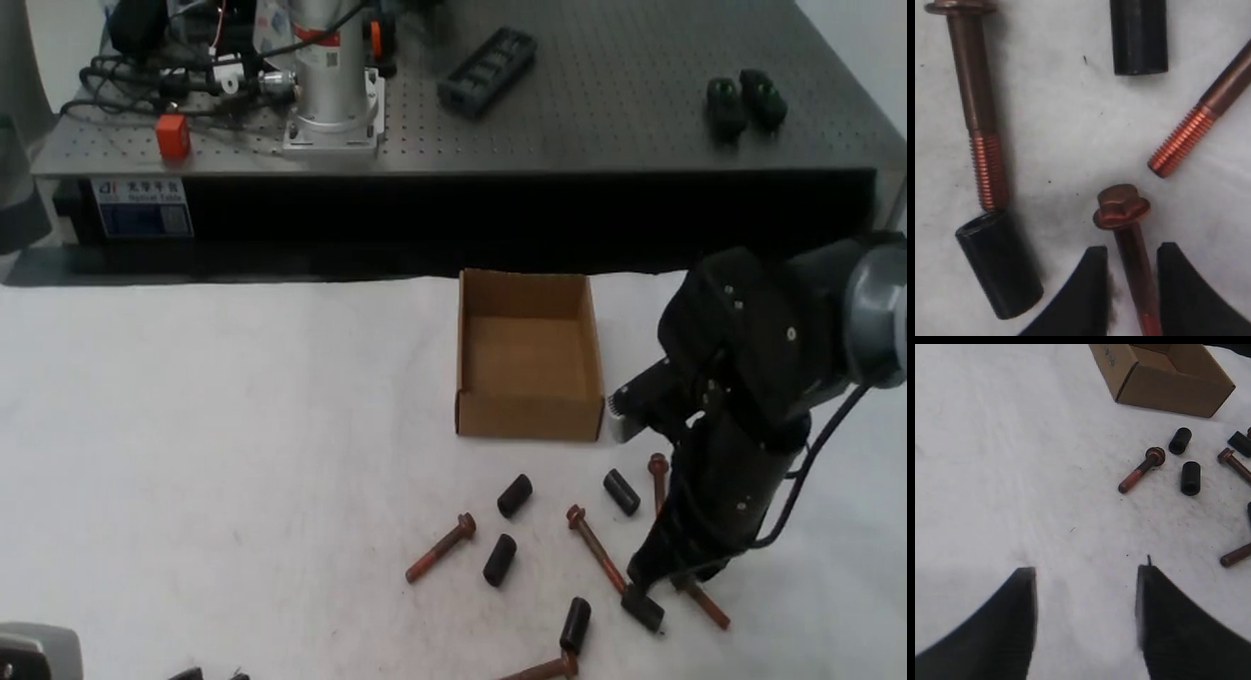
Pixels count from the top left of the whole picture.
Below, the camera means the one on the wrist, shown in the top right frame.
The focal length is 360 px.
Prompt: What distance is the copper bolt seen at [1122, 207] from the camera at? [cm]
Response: 12.6 centimetres.

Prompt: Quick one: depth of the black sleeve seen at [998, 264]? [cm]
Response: 12.6 centimetres.

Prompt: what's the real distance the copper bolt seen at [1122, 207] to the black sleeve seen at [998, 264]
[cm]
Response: 4.7 centimetres.

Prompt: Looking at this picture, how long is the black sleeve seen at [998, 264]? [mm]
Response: 38 millimetres.

